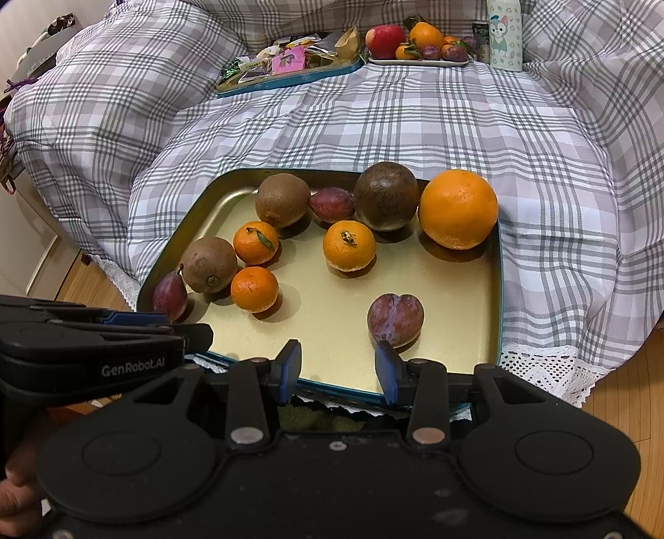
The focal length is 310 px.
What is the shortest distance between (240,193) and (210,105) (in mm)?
328

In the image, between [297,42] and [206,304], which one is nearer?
[206,304]

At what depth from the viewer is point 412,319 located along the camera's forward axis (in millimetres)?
202

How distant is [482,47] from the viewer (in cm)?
43.2

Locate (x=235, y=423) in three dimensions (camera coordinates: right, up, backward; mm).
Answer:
(-22, -32, -58)

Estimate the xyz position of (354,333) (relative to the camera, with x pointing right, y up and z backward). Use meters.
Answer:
(0.011, -0.048, -0.242)

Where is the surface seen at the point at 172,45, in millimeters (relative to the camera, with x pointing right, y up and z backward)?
(-350, 475, -445)

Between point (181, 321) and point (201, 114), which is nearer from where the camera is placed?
point (181, 321)

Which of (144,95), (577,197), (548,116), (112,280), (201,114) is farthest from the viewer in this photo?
(112,280)

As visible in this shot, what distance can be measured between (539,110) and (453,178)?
25.5 cm

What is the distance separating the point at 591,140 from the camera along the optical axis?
0.274m

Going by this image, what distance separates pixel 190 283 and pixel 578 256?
368 millimetres

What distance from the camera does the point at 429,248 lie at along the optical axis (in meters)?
0.273

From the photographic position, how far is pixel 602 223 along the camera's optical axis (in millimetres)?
226

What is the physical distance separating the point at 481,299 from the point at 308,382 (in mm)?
150

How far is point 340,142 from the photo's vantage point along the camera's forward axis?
1.152ft

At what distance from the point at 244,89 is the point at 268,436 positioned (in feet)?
2.034

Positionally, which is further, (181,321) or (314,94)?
(314,94)

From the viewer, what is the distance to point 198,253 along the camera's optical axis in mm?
247

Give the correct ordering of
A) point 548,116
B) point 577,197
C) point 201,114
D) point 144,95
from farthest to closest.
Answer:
point 201,114, point 144,95, point 548,116, point 577,197

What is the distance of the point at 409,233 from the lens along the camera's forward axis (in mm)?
287

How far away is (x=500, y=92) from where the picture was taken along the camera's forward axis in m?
0.366

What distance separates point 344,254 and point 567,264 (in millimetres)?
216
